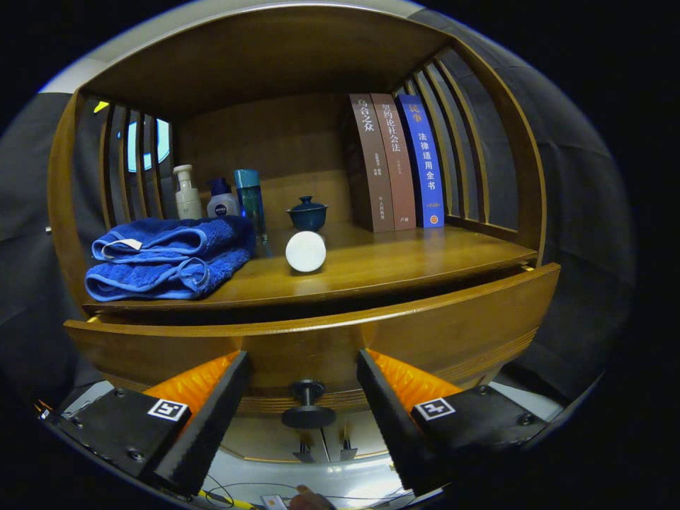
Operator: how far away is the folded blue towel at (165, 259) from the camera in this shot
[centimetres]
Robot: 16.2
Operator: Estimate how far from the lens the point at (236, 229) is. [centimetres]
Robot: 24.9
Operator: depth from camera for the table at (413, 262)
[centimetres]
Robot: 20.9
Operator: Guess how far the small dark lidded cup at (307, 214) is from the lens. [centimetres]
Robot: 37.0
Operator: what is distance of the point at (200, 293) to the camera
[centimetres]
Robot: 16.1
